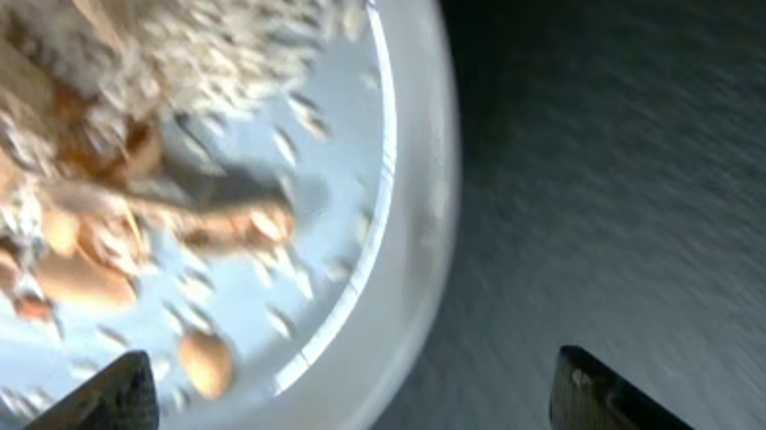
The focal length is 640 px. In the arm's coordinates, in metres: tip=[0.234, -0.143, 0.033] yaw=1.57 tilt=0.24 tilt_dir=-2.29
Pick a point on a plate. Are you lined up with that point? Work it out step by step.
Plate: at (325, 313)
Going straight down, the gripper lands at: (389, 269)
Error right in the picture: about -0.014 m
Error up in the picture: about -0.013 m
Picture right, in the arm's axes = (cos(yaw), sin(yaw)) = (cos(1.57), sin(1.57)) = (0.001, 1.000)
Picture up, in the arm's axes = (-sin(yaw), cos(yaw)) = (-1.000, 0.001)
Move = error right * picture right + error up * picture up = -0.014 * (0.001, 1.000) + (-0.013) * (-1.000, 0.001) = (0.013, -0.014) m
Target = tip + move = (0.234, -0.143) + (0.013, -0.014) = (0.247, -0.157) m
Length of the move = sqrt(0.013^2 + (-0.014)^2) = 0.019 m
Lined up (within 0.02 m)? 0.019 < 0.02, so yes
